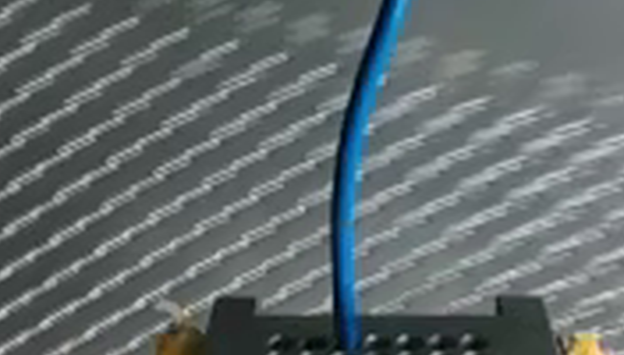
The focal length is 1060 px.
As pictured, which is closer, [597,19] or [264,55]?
[597,19]

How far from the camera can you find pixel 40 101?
439 millimetres

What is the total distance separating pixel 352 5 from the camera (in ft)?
1.326

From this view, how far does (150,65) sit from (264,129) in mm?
51

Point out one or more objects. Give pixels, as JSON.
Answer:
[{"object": "cable", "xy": [342, 246]}]

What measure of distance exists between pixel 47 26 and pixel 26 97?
0.032m

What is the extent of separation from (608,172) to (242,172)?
145mm

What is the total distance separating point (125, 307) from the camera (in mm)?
465

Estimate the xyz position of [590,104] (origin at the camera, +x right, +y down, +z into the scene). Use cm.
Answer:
(10.6, -2.8, 40.2)

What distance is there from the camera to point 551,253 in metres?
0.425

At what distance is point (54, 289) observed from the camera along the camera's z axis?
468mm

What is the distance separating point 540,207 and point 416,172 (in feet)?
0.168

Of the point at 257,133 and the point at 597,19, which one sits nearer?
the point at 597,19

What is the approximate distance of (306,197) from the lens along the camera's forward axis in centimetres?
43.3

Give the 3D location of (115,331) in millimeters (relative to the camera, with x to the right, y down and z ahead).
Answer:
(-86, 68, 470)

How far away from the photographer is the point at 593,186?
413mm

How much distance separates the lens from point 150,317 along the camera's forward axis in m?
0.465

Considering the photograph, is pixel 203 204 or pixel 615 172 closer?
pixel 615 172
